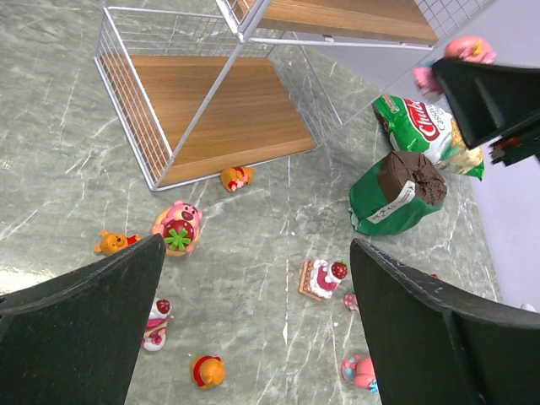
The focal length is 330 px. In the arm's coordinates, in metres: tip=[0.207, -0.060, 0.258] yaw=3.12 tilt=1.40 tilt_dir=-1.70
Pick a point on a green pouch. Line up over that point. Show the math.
Green pouch: pixel (396, 198)
Spot straight below the gripper: (131, 316)
Offset right in the picture: about 0.321 m
Offset up in the picture: about 0.186 m
Picture right, in the arm's axes = (cos(yaw), sin(yaw)) = (cos(3.12), sin(3.12)) = (-1.000, 0.022)
Picture up, in the arm's axes = (-sin(yaw), cos(yaw)) = (-0.022, -1.000)
Move = offset right * picture right + offset up * picture up = 0.321 * (-1.000, 0.022) + 0.186 * (-0.022, -1.000) = (-0.325, -0.179) m
Goal = tip + move = (0.207, -0.060) + (-0.325, -0.179) = (-0.118, -0.239) m
Length of the move = sqrt((-0.325)^2 + (-0.179)^2) = 0.371 m
Lined up before the move (within 0.02 m)? 0.371 >= 0.02, so no
